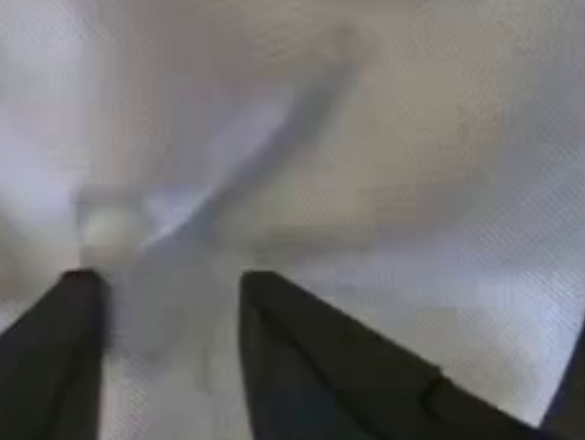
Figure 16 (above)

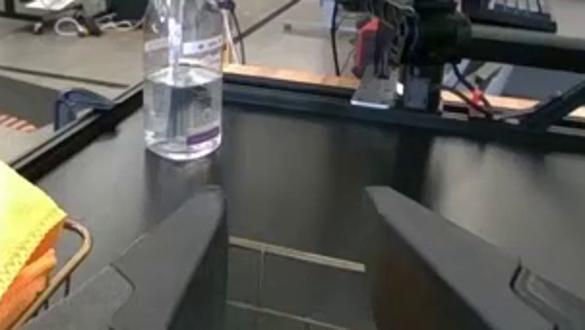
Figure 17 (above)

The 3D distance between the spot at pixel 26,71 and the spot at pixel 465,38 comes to 327.5 centimetres.
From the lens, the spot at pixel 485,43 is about 105.7 centimetres away.
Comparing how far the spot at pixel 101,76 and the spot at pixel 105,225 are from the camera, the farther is the spot at pixel 101,76.
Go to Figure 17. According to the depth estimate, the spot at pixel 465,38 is 78.1 centimetres from the camera.
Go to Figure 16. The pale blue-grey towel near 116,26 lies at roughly 10.5 centimetres from the camera.
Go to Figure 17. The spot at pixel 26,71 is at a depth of 350.8 centimetres.
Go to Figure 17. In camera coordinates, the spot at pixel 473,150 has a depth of 76.5 centimetres.
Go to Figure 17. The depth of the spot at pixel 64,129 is 70.6 centimetres.
